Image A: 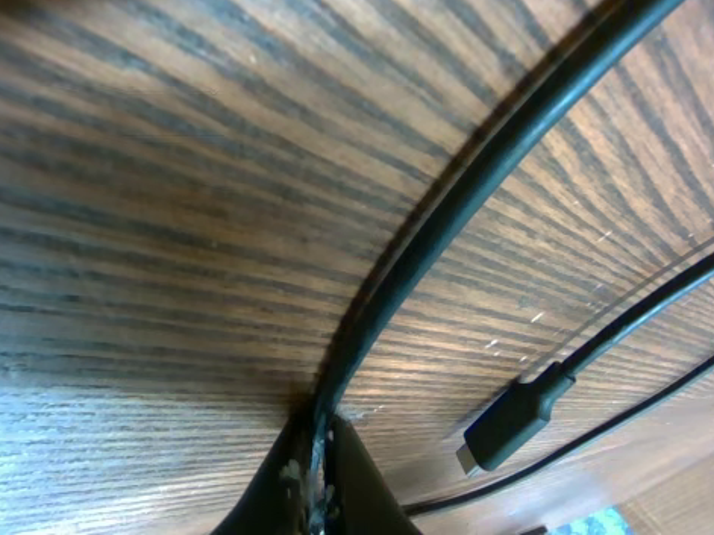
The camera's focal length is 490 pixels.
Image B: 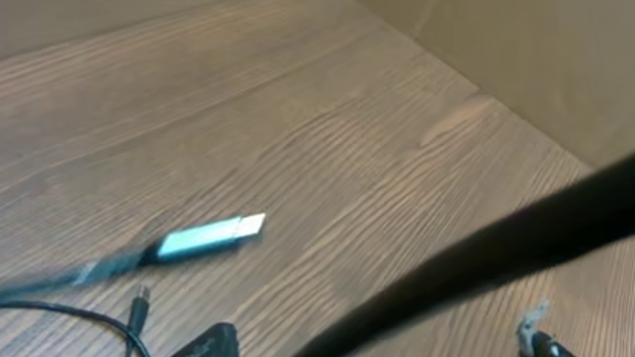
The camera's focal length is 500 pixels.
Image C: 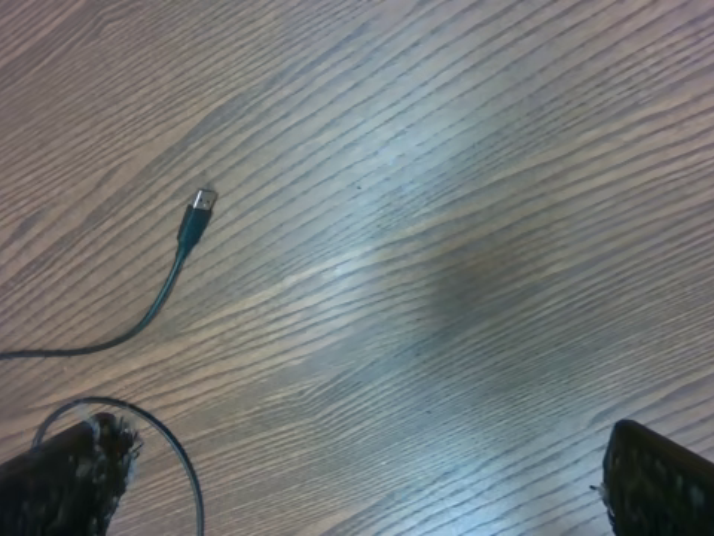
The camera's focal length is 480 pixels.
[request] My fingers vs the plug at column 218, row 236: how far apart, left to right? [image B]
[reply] 16.4 centimeters to the left to line up with the plug at column 218, row 236.
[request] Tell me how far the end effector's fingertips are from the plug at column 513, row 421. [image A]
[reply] 5.9 centimeters.
